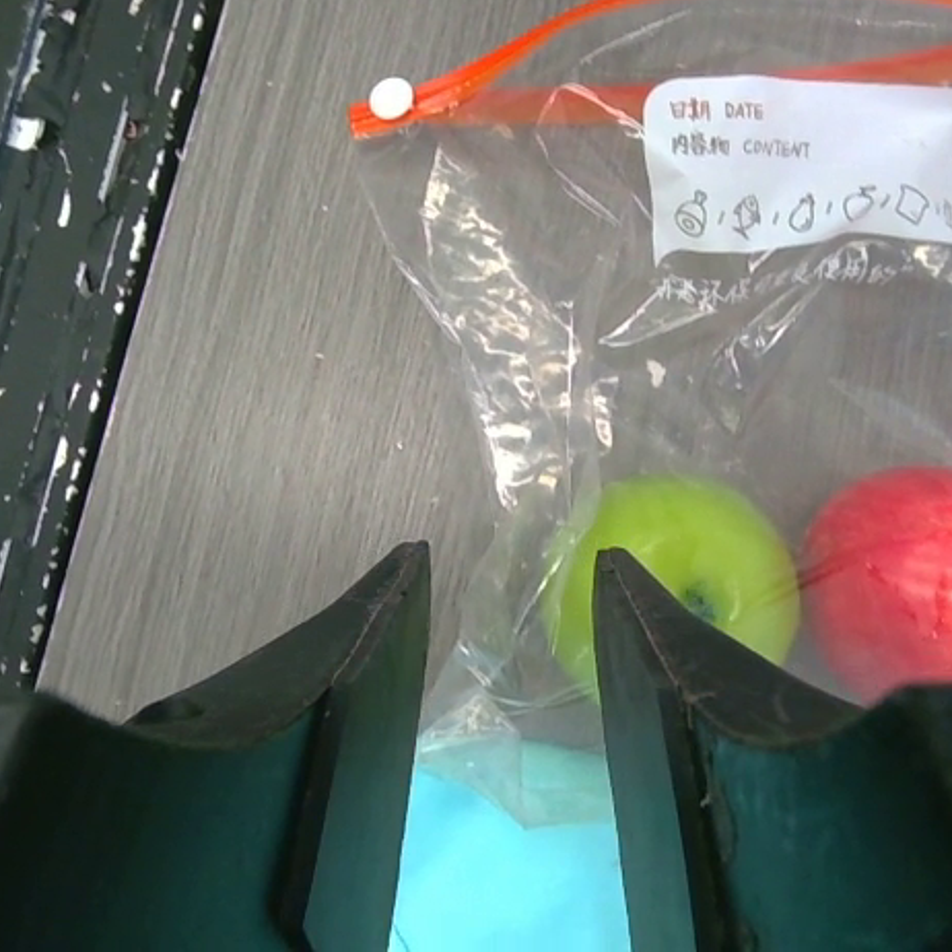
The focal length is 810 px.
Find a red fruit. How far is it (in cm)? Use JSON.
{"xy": [936, 575], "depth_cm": 21.9}
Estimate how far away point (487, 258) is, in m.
0.299
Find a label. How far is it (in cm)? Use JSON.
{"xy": [763, 163], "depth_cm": 23.7}
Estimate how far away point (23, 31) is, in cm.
30.2
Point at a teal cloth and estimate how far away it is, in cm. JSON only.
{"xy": [487, 880], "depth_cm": 27.6}
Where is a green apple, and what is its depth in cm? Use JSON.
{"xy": [707, 545], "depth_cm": 22.9}
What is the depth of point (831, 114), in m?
0.238
